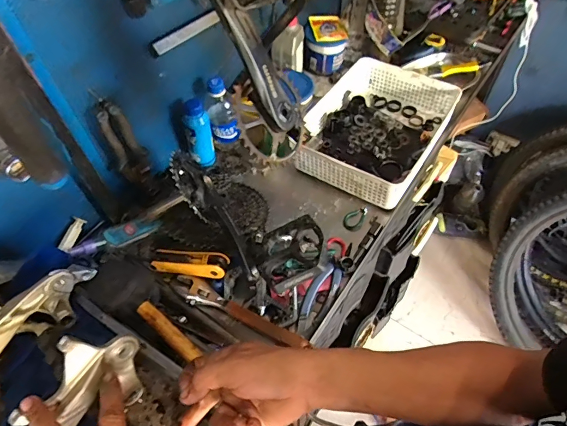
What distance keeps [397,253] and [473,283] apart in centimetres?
75.2

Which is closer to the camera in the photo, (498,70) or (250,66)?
(250,66)

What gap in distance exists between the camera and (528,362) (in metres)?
0.39

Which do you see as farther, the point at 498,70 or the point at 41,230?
the point at 498,70

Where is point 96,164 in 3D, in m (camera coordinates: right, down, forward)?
(-0.308, -0.081, 0.684)

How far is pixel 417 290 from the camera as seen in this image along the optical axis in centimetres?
153.9

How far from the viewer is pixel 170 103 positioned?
74.9cm

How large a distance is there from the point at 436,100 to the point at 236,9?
598 millimetres

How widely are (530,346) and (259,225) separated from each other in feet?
4.00

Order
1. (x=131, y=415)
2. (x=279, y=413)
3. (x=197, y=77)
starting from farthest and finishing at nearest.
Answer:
(x=197, y=77) → (x=131, y=415) → (x=279, y=413)

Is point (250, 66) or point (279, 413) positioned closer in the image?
point (279, 413)

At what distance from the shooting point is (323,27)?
3.269ft

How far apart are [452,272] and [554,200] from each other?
0.49 metres

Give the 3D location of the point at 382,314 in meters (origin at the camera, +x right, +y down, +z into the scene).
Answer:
(0.340, 0.345, 1.345)

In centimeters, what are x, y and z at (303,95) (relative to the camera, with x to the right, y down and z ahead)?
(4.5, -26.0, 88.6)

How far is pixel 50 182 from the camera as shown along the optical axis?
39.8 centimetres

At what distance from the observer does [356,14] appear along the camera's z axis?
1.01 m

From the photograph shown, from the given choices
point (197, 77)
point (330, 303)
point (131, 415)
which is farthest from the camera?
point (197, 77)

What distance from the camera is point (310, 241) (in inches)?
28.37

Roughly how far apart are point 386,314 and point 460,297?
38.0 cm

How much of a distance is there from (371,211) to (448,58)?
54.1 centimetres

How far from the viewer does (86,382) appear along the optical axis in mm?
400

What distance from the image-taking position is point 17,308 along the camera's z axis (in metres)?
0.49
